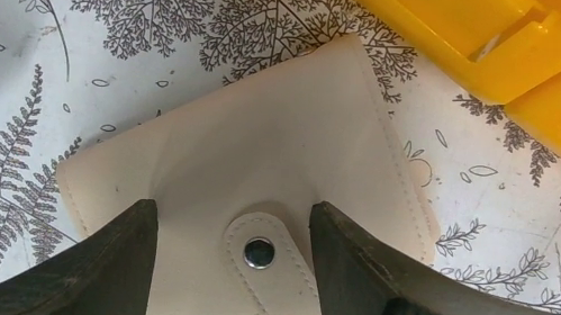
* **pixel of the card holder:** (250,159)
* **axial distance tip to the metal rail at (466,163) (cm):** Metal rail not found.
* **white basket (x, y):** No white basket in view.
